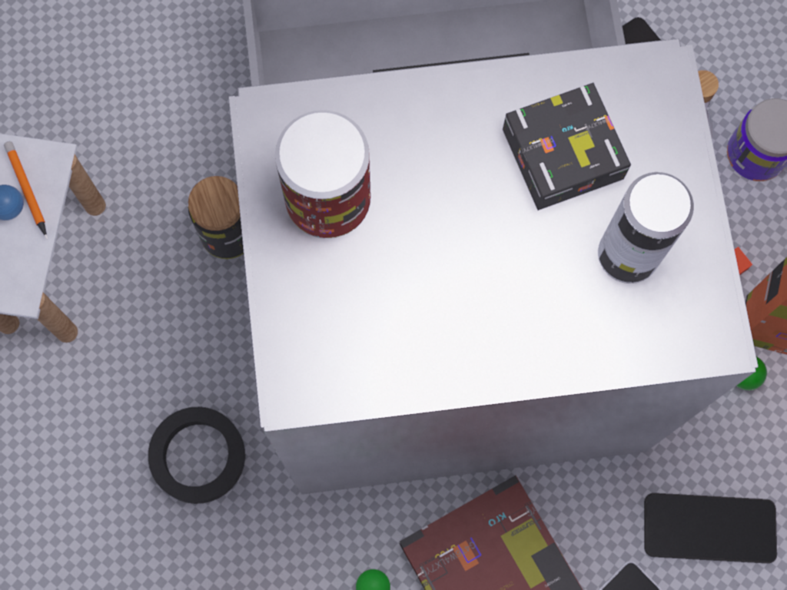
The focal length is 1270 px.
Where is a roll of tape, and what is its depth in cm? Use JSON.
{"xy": [173, 429], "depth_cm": 149.2}
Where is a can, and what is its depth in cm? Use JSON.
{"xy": [645, 227], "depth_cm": 95.5}
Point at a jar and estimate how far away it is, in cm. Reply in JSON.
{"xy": [217, 217], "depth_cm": 145.7}
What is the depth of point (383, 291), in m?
1.080
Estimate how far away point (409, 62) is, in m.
1.467
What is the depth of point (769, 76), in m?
1.641
